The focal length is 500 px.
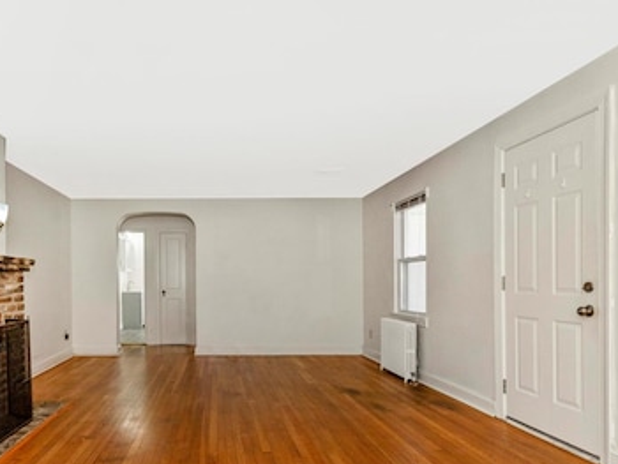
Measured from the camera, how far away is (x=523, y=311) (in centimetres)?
402

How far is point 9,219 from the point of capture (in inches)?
194

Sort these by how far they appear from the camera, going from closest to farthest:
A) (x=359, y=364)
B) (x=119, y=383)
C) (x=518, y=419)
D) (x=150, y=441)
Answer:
(x=150, y=441), (x=518, y=419), (x=119, y=383), (x=359, y=364)

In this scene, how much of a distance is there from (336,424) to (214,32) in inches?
115

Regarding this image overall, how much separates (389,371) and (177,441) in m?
3.51

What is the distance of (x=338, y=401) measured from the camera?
15.3 feet

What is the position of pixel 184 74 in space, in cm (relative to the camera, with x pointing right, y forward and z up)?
(-79, 308, 96)

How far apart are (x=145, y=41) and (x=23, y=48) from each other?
689 mm

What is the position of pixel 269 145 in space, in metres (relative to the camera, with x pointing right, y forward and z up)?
(-0.41, 4.75, 0.79)

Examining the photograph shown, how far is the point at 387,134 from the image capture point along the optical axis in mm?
4671

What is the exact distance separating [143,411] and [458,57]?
11.5ft

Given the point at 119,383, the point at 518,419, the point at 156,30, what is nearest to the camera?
the point at 156,30

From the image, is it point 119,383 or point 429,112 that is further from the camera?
point 119,383

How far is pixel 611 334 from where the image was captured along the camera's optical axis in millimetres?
3226

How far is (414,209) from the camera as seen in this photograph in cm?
636

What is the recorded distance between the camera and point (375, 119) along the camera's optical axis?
4.22 meters

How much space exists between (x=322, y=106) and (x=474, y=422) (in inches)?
107

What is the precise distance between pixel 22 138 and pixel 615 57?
4277mm

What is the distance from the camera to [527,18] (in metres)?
2.85

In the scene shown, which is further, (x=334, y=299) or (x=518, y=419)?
(x=334, y=299)

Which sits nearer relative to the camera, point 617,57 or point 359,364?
point 617,57

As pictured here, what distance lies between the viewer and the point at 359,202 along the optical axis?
7903 mm

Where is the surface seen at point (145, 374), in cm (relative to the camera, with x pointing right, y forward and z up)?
(-199, 564, -174)
